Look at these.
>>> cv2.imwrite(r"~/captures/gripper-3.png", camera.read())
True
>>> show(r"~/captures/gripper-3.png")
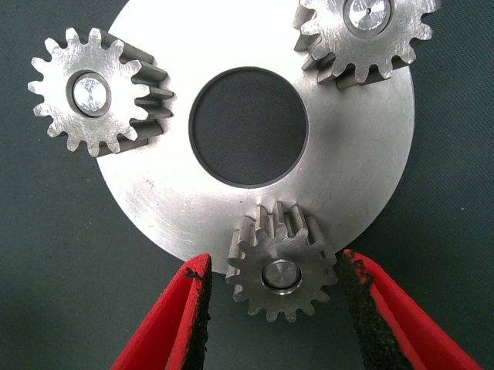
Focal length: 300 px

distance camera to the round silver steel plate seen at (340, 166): 12.7 cm.
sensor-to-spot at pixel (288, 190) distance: 13.1 cm.
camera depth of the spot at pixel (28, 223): 14.8 cm.
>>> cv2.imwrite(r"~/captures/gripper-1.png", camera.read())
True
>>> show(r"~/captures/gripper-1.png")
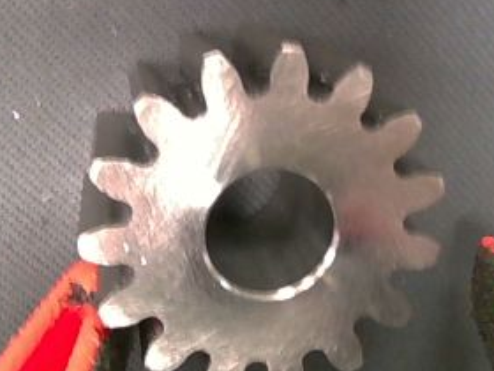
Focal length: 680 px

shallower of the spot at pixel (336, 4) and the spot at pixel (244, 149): The spot at pixel (244, 149).
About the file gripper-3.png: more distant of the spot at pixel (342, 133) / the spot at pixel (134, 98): The spot at pixel (342, 133).
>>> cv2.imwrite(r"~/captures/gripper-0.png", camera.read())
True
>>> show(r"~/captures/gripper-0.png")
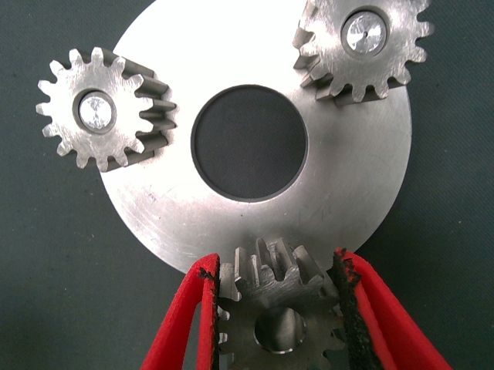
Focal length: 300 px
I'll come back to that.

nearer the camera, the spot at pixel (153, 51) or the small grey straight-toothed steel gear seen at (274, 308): The small grey straight-toothed steel gear seen at (274, 308).
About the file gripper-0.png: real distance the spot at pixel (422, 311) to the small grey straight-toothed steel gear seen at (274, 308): 10.6 cm.
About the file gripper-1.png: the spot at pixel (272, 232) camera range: 8.8 cm.
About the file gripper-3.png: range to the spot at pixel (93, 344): 16.2 cm.
